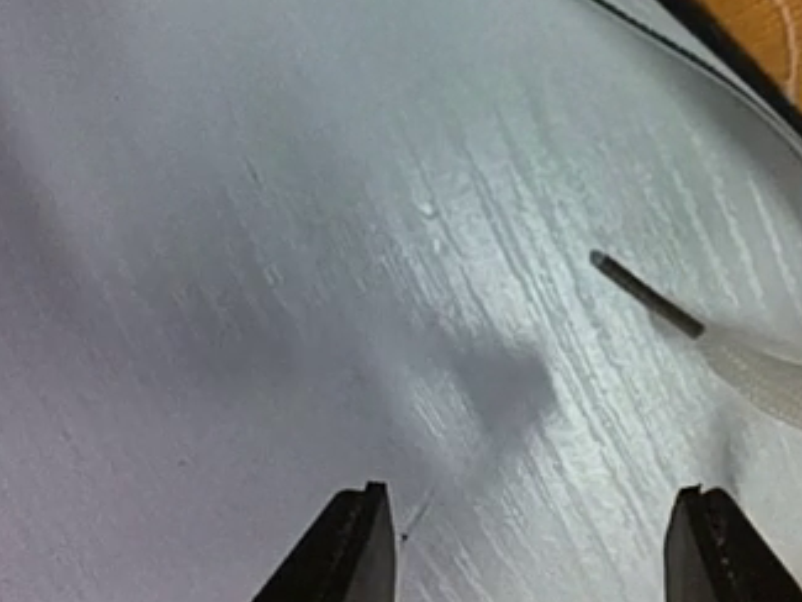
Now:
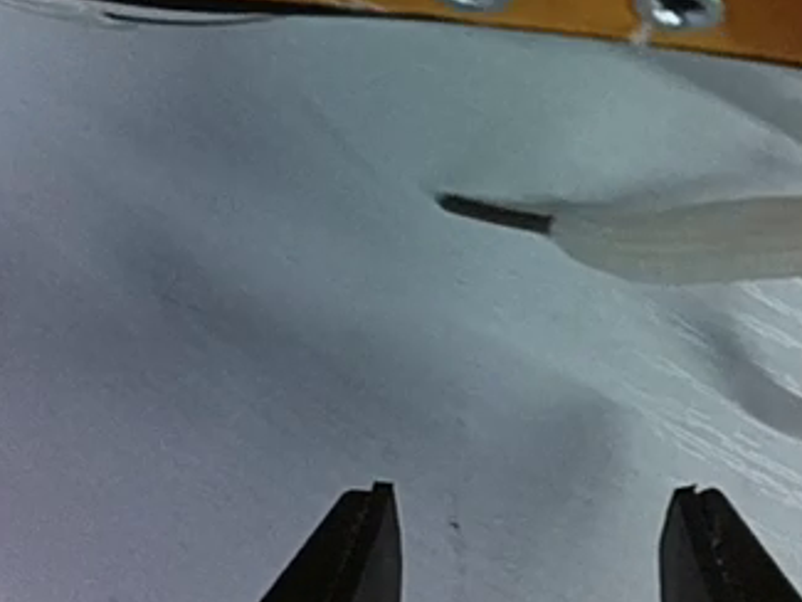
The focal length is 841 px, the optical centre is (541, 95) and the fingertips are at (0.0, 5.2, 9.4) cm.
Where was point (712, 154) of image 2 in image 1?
[796, 326]
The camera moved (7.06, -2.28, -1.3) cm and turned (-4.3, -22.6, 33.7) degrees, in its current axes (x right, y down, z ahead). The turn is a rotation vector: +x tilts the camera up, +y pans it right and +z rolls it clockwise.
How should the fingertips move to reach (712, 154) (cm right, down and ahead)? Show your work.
In image 1: (796, 326)
Lens distortion: large, but it has little effect on this depth
With the camera's turn undone = (796, 326) rotated by (4.3, 22.6, -33.7) degrees = (1306, -22)
Parallax in x = 1306 − 712 = 594 px
Pixels from centre = 1306 − 541 = 765 px
Depth = (focal length × move right − pixels from centre × move ahead) / parallax = (841 × 7.06 − 765 × (-1.3)) / 594 = (5937.46 − (-994.5)) / 594 = 6931.96 / 594 = 11.7 cm
Right of the camera = (x − centre x) × depth / focal length = (712 − 541) × 11.7 / 841 = 2.4 cm
Down from the camera = (y − centre y) × depth / focal length = (154 − 95) × 11.7 / 841 = 0.8 cm
From the fingertips = (right, down, depth) − fingertips = (2.4, 0.8, 11.7) − (0.0, 5.2, 9.4) = (2.4, -4.4, 2.3) cm
Would the fingertips close on that exact spot? no
